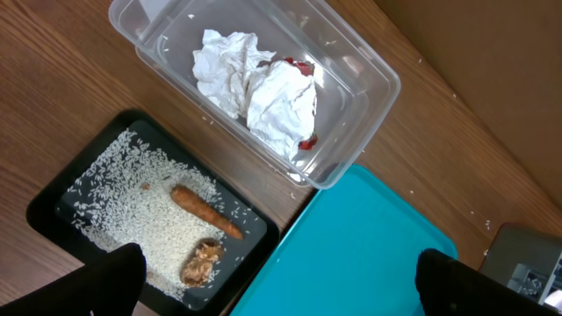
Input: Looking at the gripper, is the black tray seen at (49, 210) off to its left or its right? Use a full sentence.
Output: With respect to the fingers, the black tray is located on the left.
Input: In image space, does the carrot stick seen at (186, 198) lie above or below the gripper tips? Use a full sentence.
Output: In the picture, the carrot stick seen at (186, 198) is above the gripper tips.
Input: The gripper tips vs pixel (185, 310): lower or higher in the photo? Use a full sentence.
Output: In the photo, the gripper tips appear higher than pixel (185, 310).
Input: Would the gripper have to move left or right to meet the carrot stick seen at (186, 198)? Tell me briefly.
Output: The carrot stick is positioned to the gripper's left.
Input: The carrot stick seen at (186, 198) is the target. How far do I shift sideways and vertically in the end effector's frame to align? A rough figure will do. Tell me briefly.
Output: You'd move 0.13 metres left and 0.14 metres down.
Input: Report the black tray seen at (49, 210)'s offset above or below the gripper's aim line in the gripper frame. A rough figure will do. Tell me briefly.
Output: You'd move 0.15 metres down.
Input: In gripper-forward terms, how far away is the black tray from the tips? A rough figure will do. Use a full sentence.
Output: Projected onto the approach axis, the distance from the fingertips to the black tray comes to 0.22 metres.
